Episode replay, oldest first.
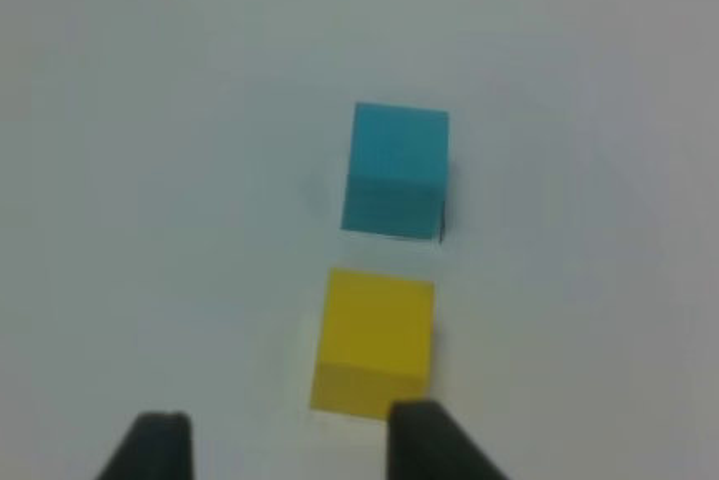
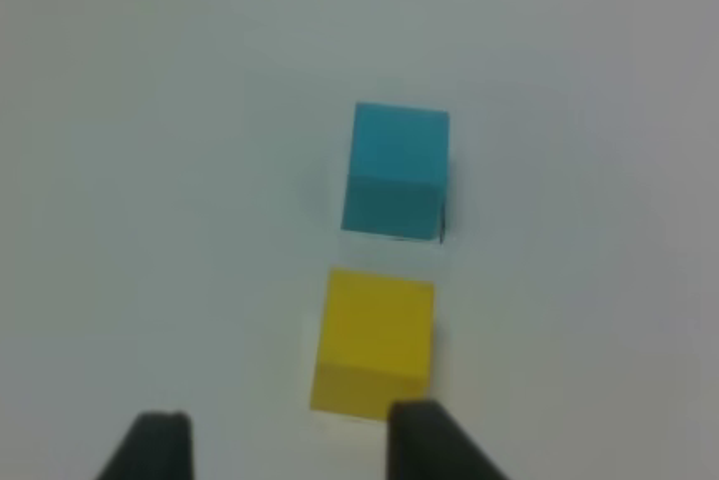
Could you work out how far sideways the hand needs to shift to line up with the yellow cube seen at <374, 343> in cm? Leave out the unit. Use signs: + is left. -4.5
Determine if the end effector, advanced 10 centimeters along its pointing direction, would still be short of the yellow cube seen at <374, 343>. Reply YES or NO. YES
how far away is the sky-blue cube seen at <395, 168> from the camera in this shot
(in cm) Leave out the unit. 41.1
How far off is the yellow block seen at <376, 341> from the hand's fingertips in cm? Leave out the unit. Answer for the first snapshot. 24.9
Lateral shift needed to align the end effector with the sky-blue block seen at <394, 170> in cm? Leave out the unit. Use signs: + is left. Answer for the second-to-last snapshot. -6.0
